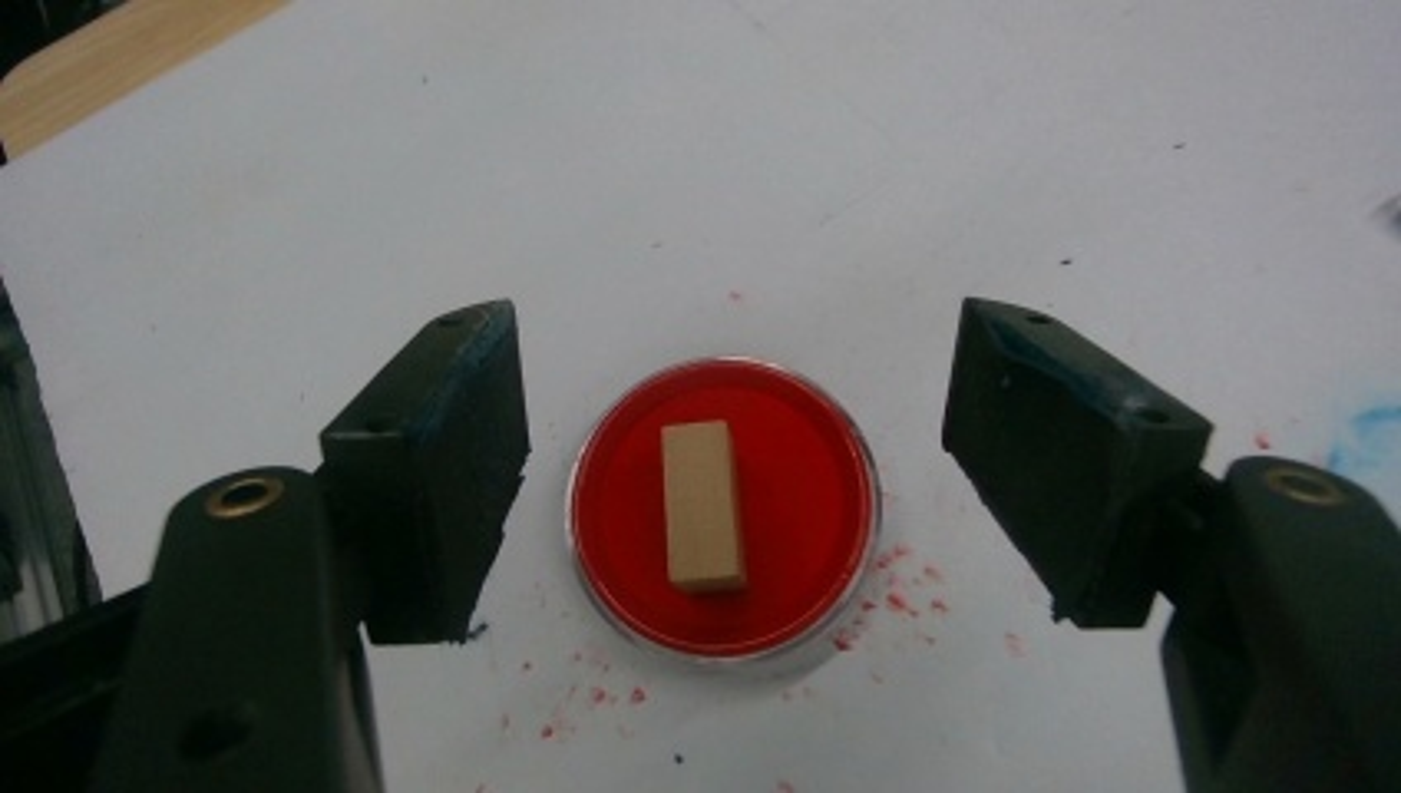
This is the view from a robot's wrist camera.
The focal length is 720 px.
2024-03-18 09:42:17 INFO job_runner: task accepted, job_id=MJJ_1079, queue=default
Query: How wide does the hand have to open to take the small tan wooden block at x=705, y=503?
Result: 17 millimetres
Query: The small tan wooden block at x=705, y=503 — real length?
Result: 40 millimetres
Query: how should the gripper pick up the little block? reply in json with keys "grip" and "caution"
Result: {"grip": "close the jaws gently on the two long sides of the block and lift straight up", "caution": "avoid bumping or tipping what it's resting on"}
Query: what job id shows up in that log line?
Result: the job id is MJJ_1079.
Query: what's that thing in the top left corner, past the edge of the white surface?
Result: it's a strip of light wood-coloured surface, with something dark beyond it.
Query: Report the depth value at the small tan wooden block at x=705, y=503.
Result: 172 millimetres
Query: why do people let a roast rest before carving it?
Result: resting lets the juices settle back into the meat so less runs out when you slice it.
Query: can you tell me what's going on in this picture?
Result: two dark gripper jaws are open on either side of a round red dish with a small tan block in it, on a white surface with red specks and a bit of blue.
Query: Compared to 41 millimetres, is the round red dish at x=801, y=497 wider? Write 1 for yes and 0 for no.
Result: 1
